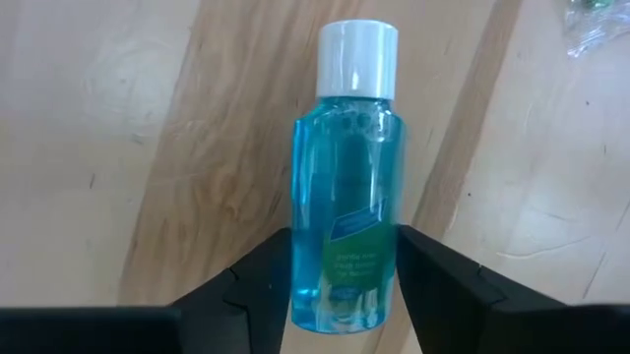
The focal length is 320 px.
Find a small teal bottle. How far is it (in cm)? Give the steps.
Pixel: (344, 147)
Opposite edges: (337, 333), (355, 20)
Apparent size = sqrt((355 - 337)^2 + (333 - 20)^2) = 314 px
True size: about 7.9 cm
Distance = focal length * true size / apparent size = 320 * 7.9 / 314 = 8.1 cm
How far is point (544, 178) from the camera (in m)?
0.109
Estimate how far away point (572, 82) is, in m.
0.104
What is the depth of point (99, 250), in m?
0.090
